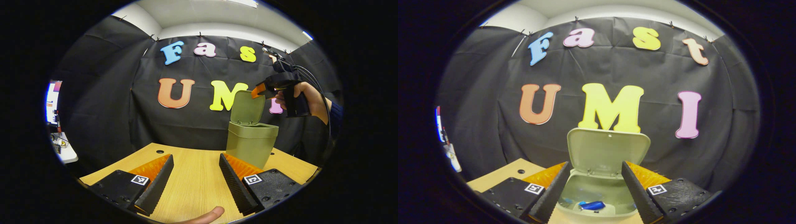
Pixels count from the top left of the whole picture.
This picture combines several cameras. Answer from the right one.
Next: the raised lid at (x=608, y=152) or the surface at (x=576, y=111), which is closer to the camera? the raised lid at (x=608, y=152)
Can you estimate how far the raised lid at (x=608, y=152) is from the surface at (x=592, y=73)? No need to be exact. 516 millimetres
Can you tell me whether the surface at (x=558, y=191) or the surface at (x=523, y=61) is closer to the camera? the surface at (x=558, y=191)
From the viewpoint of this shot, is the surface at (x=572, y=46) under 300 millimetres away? no
